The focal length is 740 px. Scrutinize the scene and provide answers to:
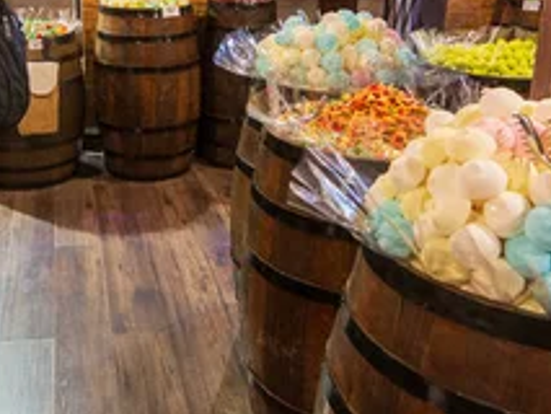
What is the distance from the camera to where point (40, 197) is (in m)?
4.01

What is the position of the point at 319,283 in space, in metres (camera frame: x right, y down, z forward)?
(0.09, 0.18, 1.91)

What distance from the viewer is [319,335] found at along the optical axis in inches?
77.2

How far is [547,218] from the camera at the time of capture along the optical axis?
1.15 meters

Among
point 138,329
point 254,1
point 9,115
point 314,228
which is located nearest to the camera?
point 314,228

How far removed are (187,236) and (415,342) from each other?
8.43 feet

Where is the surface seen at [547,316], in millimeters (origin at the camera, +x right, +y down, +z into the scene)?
(356, 139, 1142)

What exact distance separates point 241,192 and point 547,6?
1072 millimetres

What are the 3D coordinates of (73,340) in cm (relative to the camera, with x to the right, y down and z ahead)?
(-76, 50, 280)

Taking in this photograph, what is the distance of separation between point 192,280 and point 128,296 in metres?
0.31

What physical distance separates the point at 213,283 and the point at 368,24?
126 centimetres

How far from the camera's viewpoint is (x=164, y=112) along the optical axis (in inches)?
162

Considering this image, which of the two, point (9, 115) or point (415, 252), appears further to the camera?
point (9, 115)

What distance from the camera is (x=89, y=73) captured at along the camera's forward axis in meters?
4.75

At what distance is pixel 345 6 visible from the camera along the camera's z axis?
502 centimetres

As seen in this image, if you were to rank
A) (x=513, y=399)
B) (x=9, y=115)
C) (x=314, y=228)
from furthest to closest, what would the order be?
(x=9, y=115) → (x=314, y=228) → (x=513, y=399)

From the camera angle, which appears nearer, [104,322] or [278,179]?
[278,179]

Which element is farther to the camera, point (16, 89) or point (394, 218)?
point (16, 89)

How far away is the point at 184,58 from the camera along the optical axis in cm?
405

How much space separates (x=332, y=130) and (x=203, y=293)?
1.33 m

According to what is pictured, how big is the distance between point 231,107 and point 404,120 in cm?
239

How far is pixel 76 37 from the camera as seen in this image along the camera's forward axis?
4.02 meters

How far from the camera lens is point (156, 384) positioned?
103 inches
